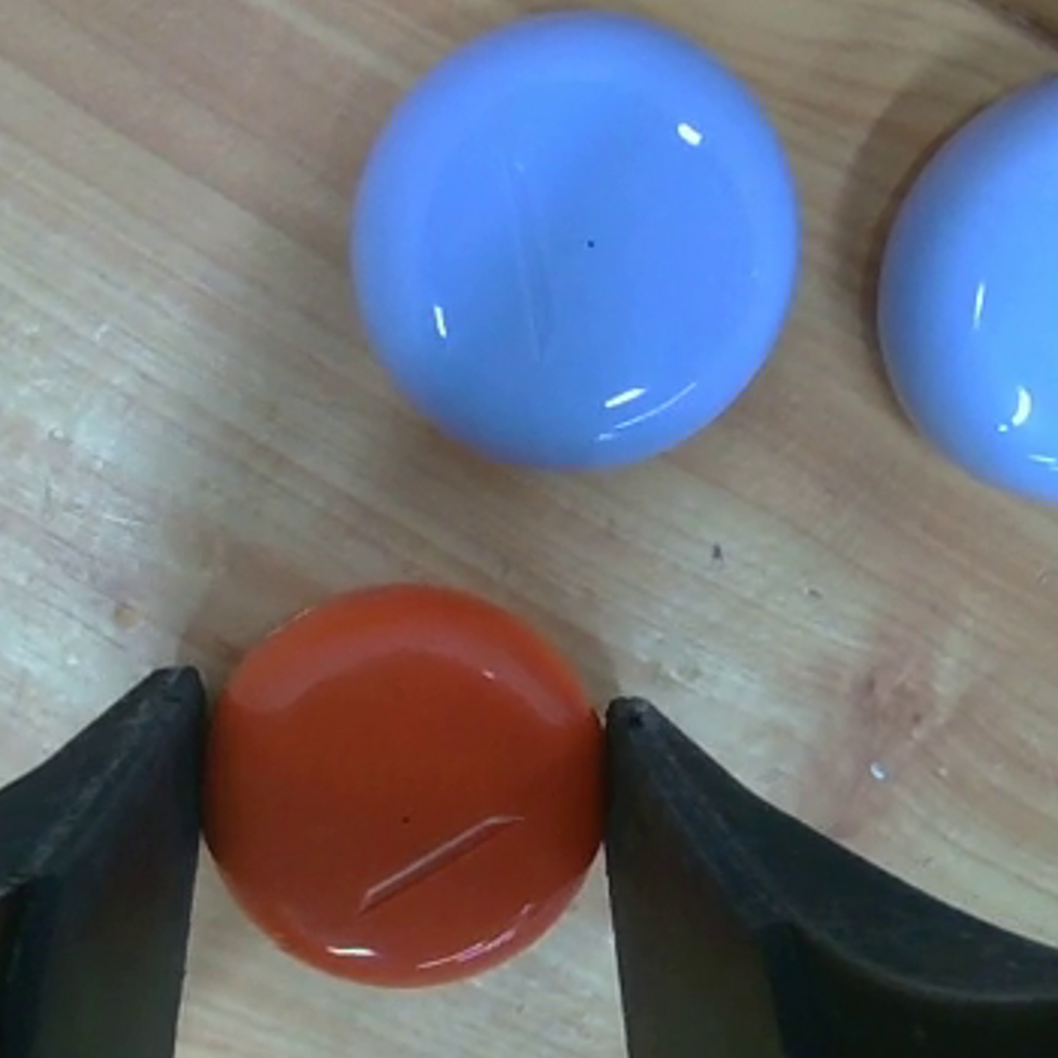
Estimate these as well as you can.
* **the orange disc at (408, 749) width (real):** 5 cm.
* **the orange disc at (408, 749) distance to camera:** 13 cm.
